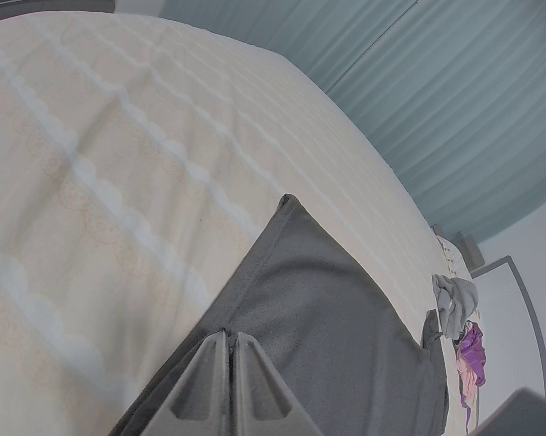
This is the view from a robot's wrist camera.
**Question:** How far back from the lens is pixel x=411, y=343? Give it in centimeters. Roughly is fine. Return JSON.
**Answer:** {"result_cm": 29}

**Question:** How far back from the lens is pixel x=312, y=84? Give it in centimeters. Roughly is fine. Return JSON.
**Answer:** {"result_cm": 102}

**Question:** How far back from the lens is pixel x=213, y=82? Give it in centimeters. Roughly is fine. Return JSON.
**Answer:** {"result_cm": 29}

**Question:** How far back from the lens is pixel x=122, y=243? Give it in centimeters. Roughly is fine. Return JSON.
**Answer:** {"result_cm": 11}

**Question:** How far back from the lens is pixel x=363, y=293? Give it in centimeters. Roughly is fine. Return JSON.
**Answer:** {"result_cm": 25}

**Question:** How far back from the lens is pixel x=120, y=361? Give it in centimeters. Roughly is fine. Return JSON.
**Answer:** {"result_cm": 8}

